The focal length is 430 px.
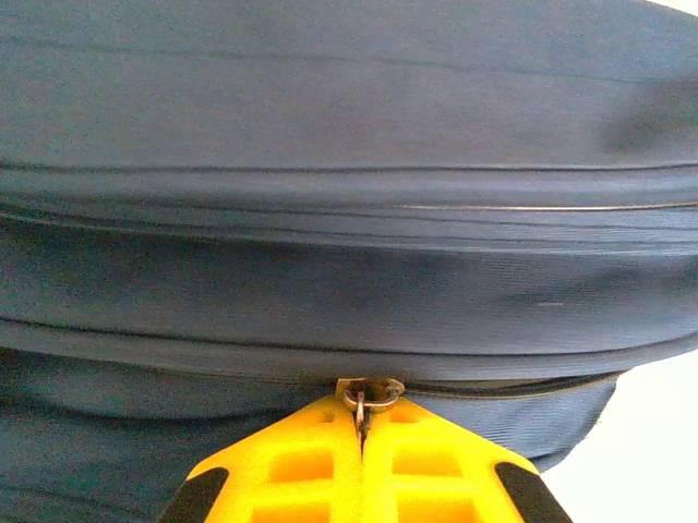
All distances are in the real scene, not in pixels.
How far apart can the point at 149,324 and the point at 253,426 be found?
0.034 meters

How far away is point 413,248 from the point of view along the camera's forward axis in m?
0.098

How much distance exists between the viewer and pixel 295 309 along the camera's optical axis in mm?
95

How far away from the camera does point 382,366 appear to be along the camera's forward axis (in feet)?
0.310

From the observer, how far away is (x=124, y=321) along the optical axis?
0.094 m

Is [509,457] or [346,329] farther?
[346,329]

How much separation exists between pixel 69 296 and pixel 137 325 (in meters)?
0.017

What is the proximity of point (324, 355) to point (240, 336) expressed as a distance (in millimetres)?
19

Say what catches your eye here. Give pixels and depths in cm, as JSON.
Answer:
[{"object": "blue fabric", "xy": [349, 294], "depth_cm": 9.6}]

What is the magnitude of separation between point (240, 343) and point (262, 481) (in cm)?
3.7

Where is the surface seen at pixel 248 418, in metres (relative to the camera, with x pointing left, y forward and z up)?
(0.025, 0.100, -0.037)

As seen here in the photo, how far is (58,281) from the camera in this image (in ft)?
0.314

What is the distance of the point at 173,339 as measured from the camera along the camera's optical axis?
0.093 metres

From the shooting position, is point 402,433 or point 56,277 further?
point 56,277

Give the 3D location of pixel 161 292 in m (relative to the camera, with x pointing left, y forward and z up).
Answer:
(0.043, 0.096, -0.007)

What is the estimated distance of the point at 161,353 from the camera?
93 millimetres

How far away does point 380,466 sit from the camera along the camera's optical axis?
6.3 centimetres

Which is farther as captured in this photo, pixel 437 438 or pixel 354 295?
pixel 354 295
